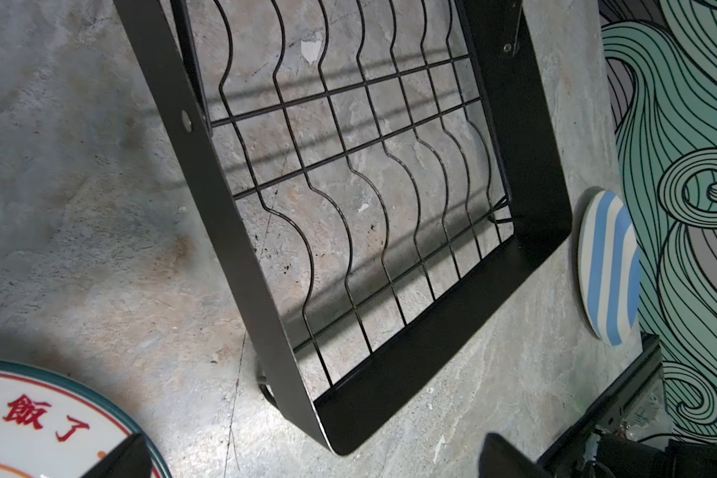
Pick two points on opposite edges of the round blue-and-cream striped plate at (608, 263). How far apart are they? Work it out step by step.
Actual size ~ 20.1 cm
Edges: (602, 191), (615, 345)
Size in the image = sqrt((615 - 602)**2 + (345 - 191)**2) = 155 px
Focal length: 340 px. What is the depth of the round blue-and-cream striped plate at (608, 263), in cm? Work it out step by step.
Depth = focal length * actual size / size in the image = 340 * 20.1 / 155 = 44.1 cm
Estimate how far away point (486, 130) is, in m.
0.334
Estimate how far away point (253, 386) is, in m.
0.208
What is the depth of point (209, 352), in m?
0.196
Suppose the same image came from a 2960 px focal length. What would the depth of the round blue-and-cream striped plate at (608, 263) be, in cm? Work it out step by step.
Depth = focal length * actual size / size in the image = 2960 * 20.1 / 155 = 383.8 cm
